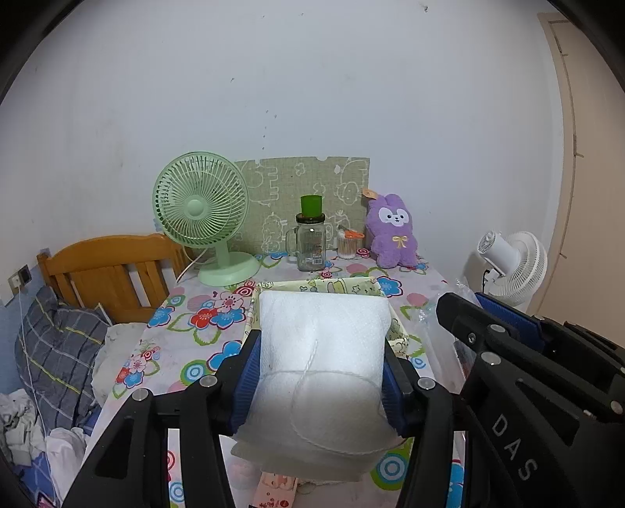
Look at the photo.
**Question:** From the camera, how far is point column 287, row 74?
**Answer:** 494 mm or so.

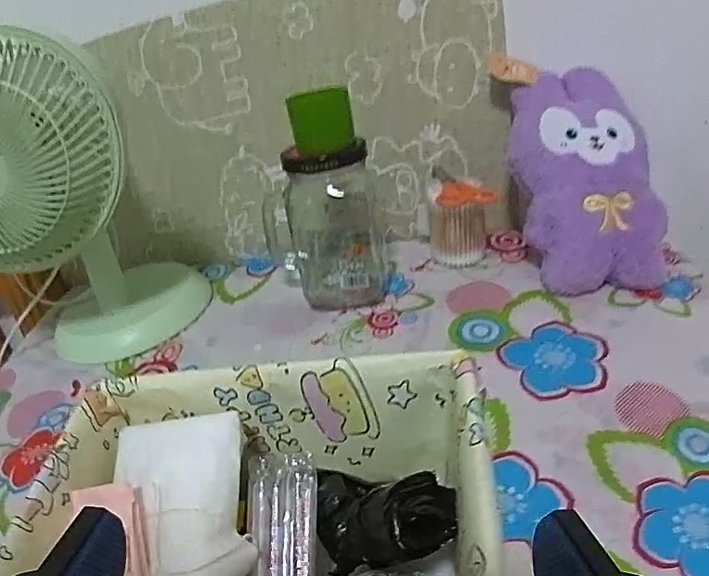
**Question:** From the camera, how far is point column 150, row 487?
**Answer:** 230 mm or so.

